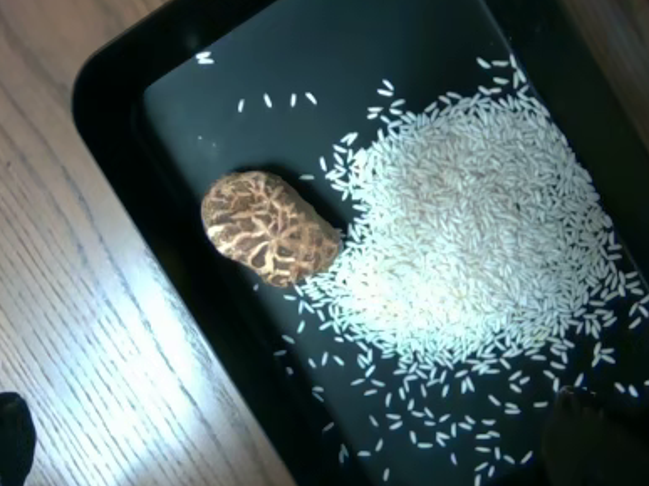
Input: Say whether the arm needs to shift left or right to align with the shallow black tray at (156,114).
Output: left
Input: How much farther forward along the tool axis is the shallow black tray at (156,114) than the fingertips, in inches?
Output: 7.3 in
